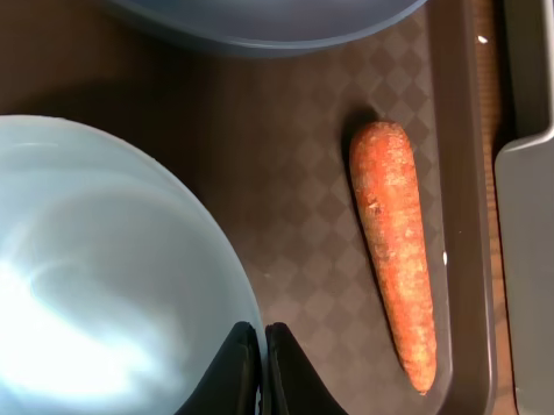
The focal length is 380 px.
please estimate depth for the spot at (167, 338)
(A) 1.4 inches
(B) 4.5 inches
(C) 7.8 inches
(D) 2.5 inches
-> (B)
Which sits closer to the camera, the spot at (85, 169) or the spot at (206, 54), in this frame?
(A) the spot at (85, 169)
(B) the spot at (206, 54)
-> (A)
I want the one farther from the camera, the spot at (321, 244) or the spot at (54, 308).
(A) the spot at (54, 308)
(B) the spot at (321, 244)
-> (B)
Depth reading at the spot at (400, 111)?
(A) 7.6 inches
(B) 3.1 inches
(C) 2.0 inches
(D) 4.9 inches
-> (A)
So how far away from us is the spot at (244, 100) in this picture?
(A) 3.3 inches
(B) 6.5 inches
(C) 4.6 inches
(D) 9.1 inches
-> (B)
